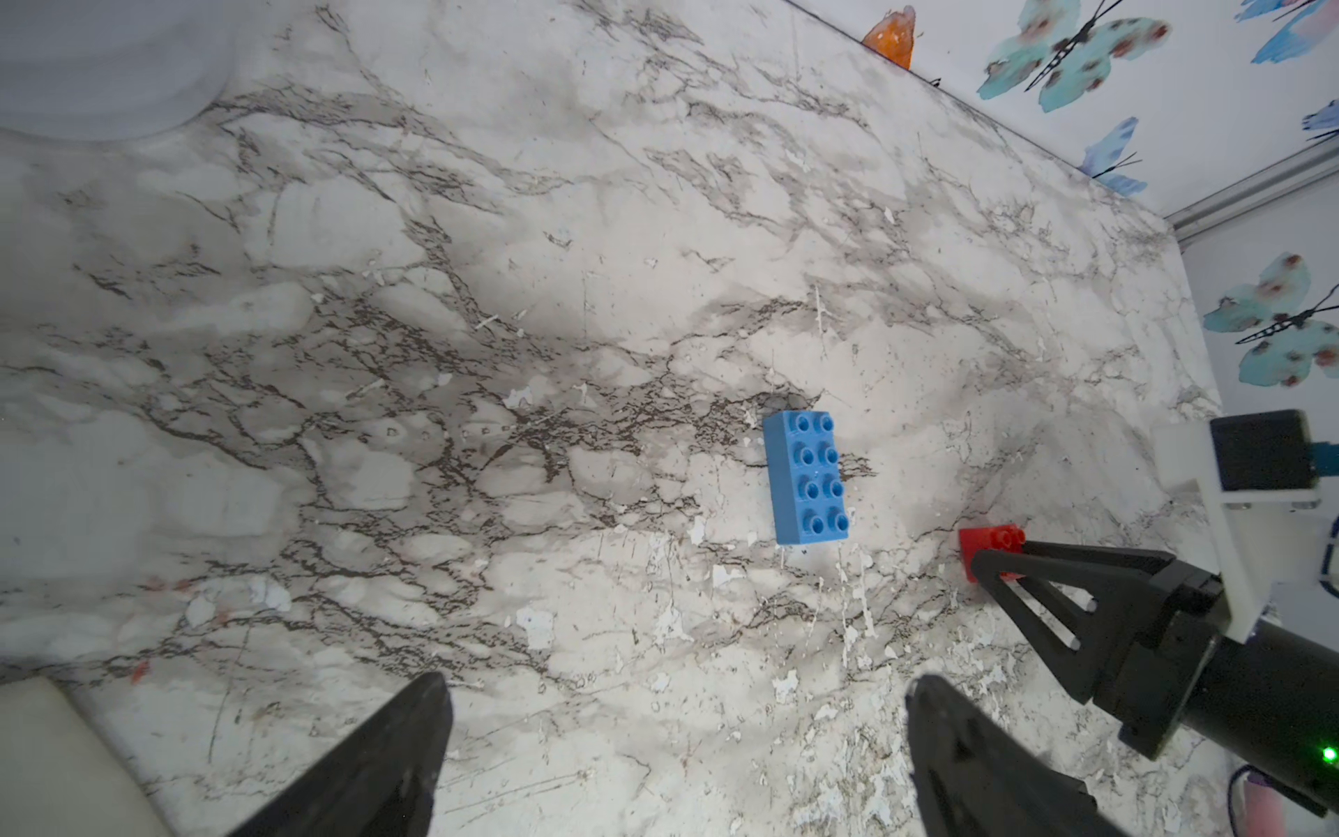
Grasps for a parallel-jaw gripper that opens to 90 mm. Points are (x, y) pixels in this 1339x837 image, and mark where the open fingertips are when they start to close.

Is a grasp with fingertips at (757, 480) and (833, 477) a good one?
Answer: Yes

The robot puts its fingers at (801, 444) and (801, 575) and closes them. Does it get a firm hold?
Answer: No

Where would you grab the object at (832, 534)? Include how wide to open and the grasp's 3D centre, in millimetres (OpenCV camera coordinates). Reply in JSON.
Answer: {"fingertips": [[784, 395], [815, 568]], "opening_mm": 88, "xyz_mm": [67, 27, 255]}

